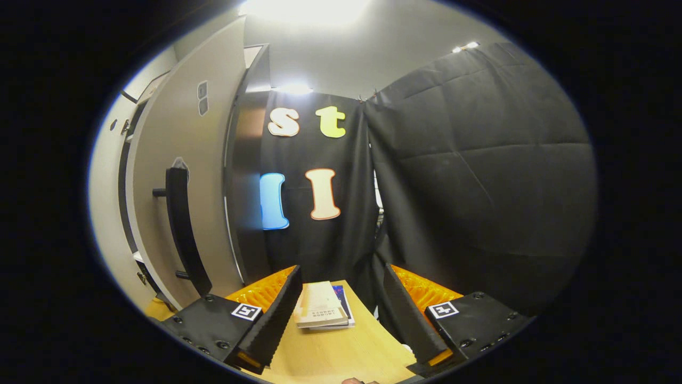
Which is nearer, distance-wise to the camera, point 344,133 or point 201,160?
point 201,160

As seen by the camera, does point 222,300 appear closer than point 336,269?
Yes

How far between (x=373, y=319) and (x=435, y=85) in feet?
3.799

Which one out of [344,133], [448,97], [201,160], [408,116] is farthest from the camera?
[344,133]

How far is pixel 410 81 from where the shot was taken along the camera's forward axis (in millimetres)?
653

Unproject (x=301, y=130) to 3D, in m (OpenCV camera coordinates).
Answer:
(-0.232, -0.429, 0.891)

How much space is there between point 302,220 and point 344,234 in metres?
0.268

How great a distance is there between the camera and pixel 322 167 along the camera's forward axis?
0.918 m

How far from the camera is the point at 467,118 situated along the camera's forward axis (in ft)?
1.409

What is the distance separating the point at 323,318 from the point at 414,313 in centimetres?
49.9

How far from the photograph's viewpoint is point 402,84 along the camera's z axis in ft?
2.345

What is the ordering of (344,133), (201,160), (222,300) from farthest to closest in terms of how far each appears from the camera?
(344,133) > (201,160) > (222,300)

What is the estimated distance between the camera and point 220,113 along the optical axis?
0.230 metres

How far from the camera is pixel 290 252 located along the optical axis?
2.619 feet

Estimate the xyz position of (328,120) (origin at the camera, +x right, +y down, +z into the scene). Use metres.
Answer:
(-0.085, -0.548, 0.979)

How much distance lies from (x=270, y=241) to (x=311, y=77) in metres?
1.365

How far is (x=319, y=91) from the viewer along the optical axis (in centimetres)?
105.9

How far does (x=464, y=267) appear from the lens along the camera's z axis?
1.571ft

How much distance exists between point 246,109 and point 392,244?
0.918 m

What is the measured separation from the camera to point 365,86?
3.492 feet

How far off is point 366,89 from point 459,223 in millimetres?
1232

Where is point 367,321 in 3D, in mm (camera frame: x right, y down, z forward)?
(99, 543, 462)

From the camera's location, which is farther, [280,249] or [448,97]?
[280,249]
